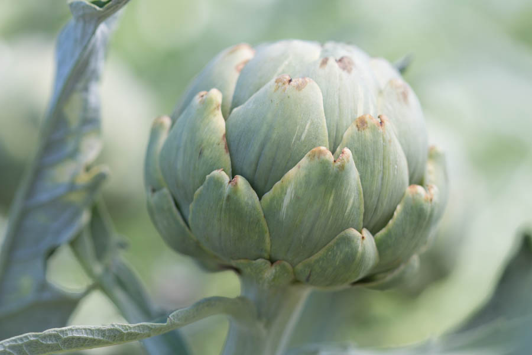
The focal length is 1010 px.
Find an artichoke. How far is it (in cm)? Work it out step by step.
Location: (296, 165)
Opposite edges: (147, 151), (445, 180)
Size in pixels = sqrt((445 - 147)^2 + (180 - 151)^2) = 299 px
Actual size: about 9.4 cm
Depth = focal length * actual size / size in pixels = 1010 * 9.4 / 299 = 31.8 cm
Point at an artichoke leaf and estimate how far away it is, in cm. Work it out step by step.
Location: (194, 148)
Opposite edges: (179, 208), (213, 89)
Size in pixels = sqrt((213 - 179)^2 + (208 - 89)^2) = 124 px
Actual size: about 4.0 cm
Depth = focal length * actual size / size in pixels = 1010 * 4.0 / 124 = 32.6 cm
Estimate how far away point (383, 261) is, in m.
0.325
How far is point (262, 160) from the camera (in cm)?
31.2
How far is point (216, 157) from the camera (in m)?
0.316
